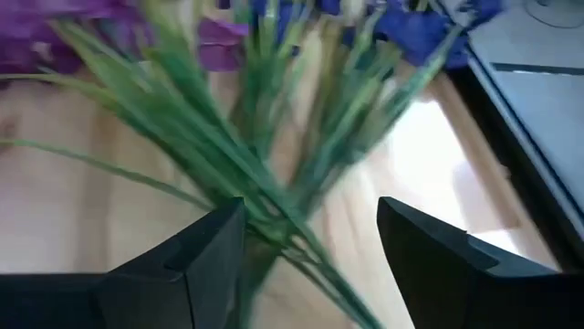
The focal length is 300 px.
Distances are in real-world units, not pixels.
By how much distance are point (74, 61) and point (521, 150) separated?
26.0 centimetres

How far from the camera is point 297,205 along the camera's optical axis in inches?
5.47

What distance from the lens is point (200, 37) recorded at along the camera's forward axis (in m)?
0.154

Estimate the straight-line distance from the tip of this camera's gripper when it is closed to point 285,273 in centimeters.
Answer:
3.8

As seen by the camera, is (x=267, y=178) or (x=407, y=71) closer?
(x=267, y=178)

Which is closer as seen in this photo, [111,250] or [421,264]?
[421,264]

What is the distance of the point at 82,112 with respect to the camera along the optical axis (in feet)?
0.495

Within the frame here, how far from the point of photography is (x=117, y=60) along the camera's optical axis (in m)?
0.114

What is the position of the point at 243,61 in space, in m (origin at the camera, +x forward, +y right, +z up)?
(0.167, -0.026, 0.056)

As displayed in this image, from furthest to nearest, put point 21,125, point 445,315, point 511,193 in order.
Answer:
point 511,193 → point 21,125 → point 445,315

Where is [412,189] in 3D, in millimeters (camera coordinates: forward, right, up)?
(170, 71, -16)

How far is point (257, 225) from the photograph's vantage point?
122 mm

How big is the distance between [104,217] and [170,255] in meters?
0.086

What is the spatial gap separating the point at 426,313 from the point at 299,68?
0.500 feet

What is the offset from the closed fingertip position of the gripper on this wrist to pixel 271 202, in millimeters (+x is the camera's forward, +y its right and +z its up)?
(17, -18, 1)

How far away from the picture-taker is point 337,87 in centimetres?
18.6

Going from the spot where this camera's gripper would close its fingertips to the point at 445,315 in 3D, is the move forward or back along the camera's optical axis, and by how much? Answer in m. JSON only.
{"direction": "back", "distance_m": 0.039}

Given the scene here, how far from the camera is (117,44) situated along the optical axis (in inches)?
4.62

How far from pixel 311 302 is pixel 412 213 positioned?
6.5 centimetres

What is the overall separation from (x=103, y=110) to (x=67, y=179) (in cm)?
4.1

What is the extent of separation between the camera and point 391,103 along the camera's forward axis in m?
0.181

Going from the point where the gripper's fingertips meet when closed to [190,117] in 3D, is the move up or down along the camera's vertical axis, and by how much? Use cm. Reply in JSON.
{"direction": "up", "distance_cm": 3.6}

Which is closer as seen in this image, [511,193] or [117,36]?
[117,36]

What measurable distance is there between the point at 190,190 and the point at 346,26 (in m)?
0.168

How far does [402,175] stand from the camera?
0.173 metres

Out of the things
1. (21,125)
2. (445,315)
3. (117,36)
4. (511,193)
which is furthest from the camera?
(511,193)

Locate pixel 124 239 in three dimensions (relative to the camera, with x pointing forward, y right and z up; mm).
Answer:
(126, -70, -34)
